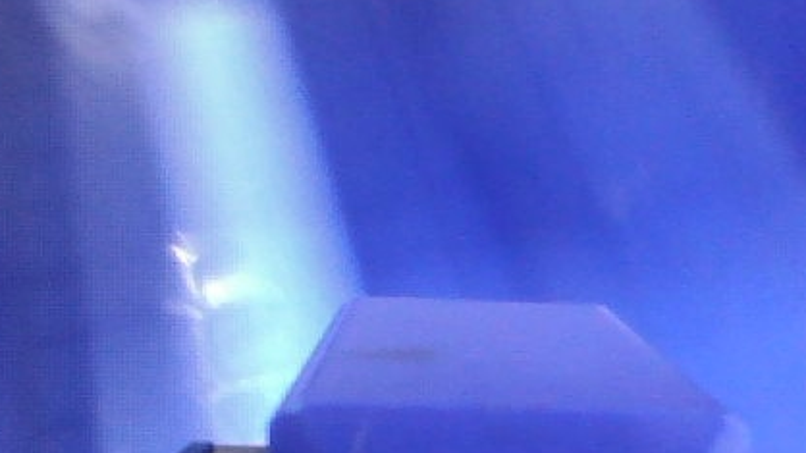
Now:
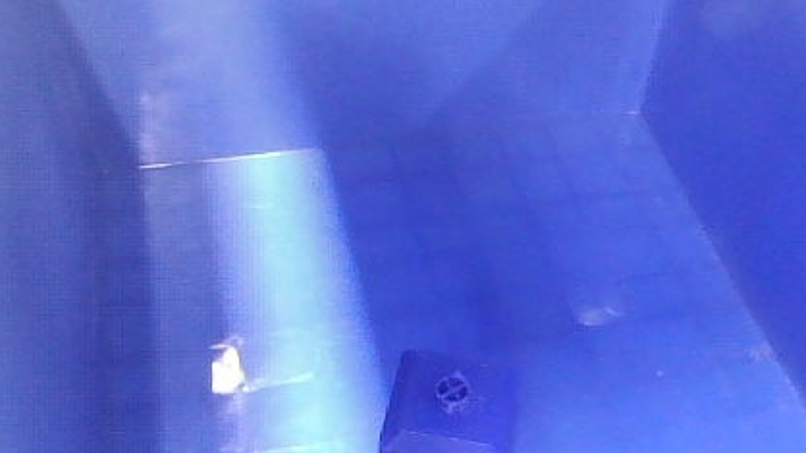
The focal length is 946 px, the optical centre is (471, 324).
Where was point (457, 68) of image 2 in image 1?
out of view
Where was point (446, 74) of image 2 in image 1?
out of view
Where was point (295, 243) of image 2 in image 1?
[250, 116]
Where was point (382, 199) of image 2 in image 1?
[355, 49]
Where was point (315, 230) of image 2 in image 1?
[273, 96]
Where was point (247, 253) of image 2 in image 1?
[191, 133]
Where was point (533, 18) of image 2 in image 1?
out of view
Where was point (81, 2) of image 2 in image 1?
out of view
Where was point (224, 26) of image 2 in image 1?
out of view
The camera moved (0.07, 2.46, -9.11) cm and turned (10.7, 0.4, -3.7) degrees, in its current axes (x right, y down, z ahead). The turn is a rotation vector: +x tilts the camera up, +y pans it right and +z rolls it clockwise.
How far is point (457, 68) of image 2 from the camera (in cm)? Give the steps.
Same point in image 1: out of view, so can't triangulate
Depth by eye ≈ 51.9 cm
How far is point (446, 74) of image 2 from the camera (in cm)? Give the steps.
Same point in image 1: out of view, so can't triangulate
Depth by eye ≈ 52.0 cm
